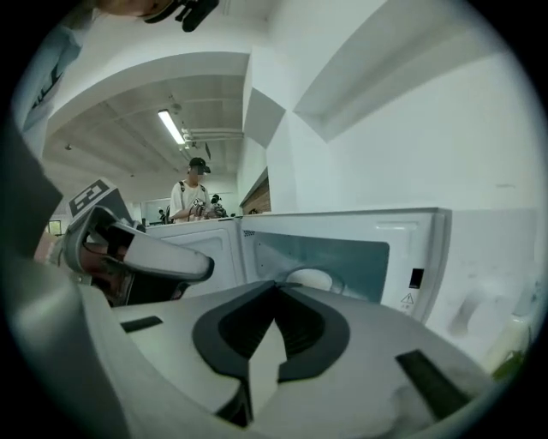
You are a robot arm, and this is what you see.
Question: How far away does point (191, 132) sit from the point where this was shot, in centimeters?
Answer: 199.2 cm

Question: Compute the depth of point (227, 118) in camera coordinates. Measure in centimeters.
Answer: 211.4 cm

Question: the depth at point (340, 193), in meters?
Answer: 0.504 m

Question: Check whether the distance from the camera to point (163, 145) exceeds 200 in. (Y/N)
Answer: N

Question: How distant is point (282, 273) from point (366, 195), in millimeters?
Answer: 383 mm

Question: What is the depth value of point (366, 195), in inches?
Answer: 15.2 in

